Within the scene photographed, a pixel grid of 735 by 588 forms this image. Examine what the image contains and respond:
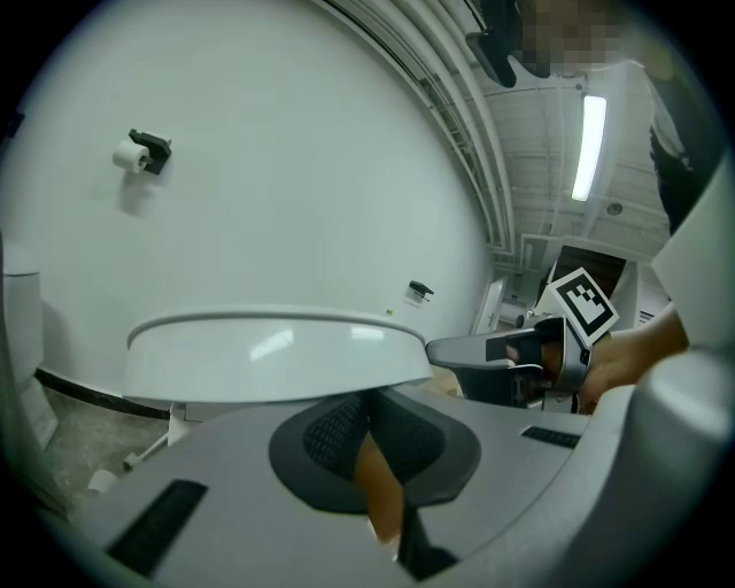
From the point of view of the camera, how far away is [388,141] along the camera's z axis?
2.958ft

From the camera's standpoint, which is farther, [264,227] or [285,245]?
[285,245]

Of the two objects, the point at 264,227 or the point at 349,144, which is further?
the point at 349,144

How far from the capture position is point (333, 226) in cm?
82.8

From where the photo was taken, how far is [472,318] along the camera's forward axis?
10.218 ft

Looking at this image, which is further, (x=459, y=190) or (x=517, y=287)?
(x=517, y=287)

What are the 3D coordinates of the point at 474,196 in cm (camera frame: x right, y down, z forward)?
(154.5, -139.0, 201.2)

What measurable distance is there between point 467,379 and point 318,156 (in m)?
0.96

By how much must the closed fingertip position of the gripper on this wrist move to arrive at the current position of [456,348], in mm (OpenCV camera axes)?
(77, -4, 37)

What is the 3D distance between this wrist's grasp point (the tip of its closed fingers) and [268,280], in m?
0.72

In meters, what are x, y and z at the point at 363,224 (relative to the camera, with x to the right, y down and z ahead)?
(-0.008, -0.404, 0.944)

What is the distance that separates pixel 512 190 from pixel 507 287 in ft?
10.61

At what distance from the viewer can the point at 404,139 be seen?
3.213 ft

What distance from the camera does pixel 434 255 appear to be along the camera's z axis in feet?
5.05

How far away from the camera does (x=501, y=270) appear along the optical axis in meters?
3.52

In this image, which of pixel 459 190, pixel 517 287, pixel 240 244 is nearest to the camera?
pixel 240 244

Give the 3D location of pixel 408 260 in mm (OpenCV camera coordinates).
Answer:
(331, -271, 1288)

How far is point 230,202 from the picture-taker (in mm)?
512

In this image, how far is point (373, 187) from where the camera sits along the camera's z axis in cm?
92.4

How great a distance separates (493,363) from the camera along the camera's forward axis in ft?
0.40

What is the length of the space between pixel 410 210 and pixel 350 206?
0.54m

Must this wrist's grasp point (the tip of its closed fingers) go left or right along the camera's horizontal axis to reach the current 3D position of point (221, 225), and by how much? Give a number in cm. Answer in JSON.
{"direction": "left", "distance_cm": 54.3}

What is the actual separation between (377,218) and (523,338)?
1.01 meters

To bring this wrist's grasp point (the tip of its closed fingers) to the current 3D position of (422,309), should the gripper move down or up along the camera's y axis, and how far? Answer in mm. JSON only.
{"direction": "down", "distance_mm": 80}

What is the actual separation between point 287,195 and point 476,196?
2.55m

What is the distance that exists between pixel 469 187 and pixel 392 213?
5.374ft

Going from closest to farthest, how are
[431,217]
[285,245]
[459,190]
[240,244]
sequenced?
1. [240,244]
2. [285,245]
3. [431,217]
4. [459,190]
